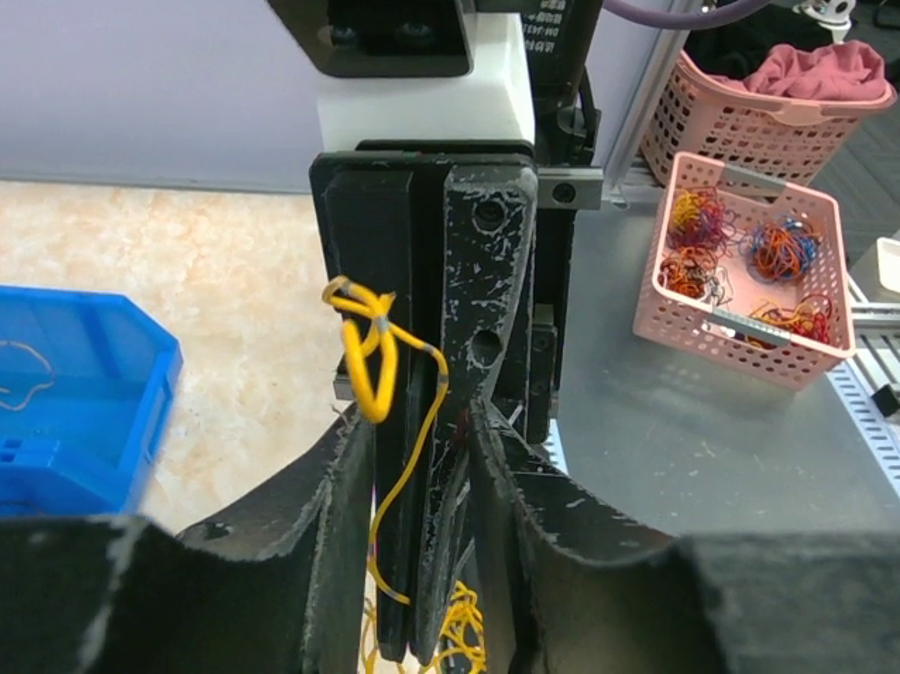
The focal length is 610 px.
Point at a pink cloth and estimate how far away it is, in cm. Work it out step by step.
Location: (801, 68)
Edge pixels: (755, 71), (885, 71)
Size in the image = 885 − 755 = 130 px
Physical size ≈ 17.6 cm
Depth = focal length × physical size ÷ size in the image = 610 × 17.6 ÷ 130 = 82.6 cm
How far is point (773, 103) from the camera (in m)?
0.77
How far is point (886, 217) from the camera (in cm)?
242.4
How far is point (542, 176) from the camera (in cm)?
15.9
